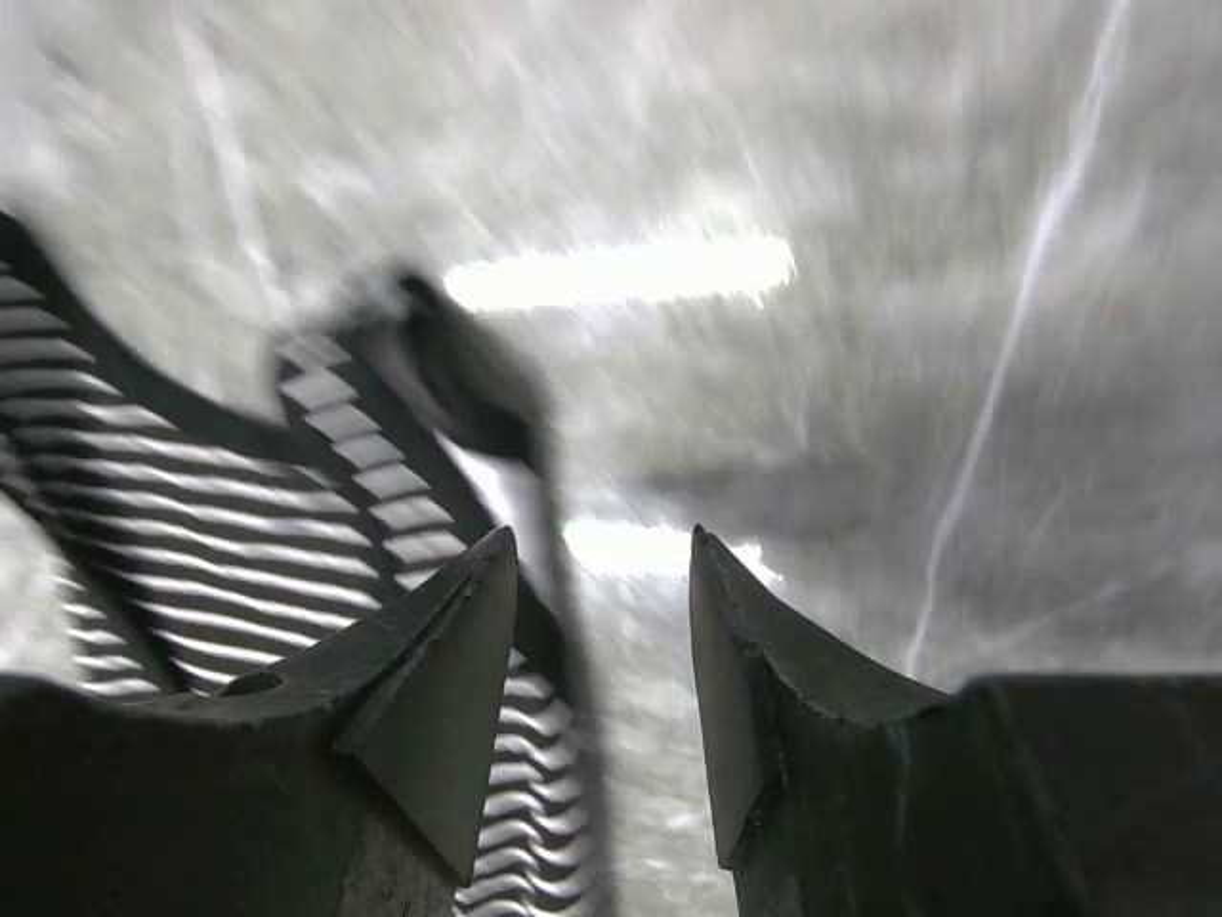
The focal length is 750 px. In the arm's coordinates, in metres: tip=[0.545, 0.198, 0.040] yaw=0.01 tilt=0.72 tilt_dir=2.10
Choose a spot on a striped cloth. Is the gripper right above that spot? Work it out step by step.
Striped cloth: pixel (222, 539)
Going straight down, the gripper lands at: (639, 516)
Error right in the picture ≈ -0.135 m
Error up in the picture ≈ -0.026 m
Picture right, in the arm's axes = (cos(yaw), sin(yaw)) = (cos(0.01), sin(0.01)) = (1.000, 0.010)
Picture up, in the arm's axes = (-sin(yaw), cos(yaw)) = (-0.010, 1.000)
Move = error right × picture right + error up × picture up = -0.135 × (1.000, 0.010) + (-0.026) × (-0.010, 1.000) = (-0.135, -0.027) m
Goal = tip + move = (0.545, 0.198) + (-0.135, -0.027) = (0.410, 0.171) m
Length of the move = √((-0.135)² + (-0.027)²) = 0.138 m
Lined up (within 0.02 m)? 0.138 ≥ 0.02, so no
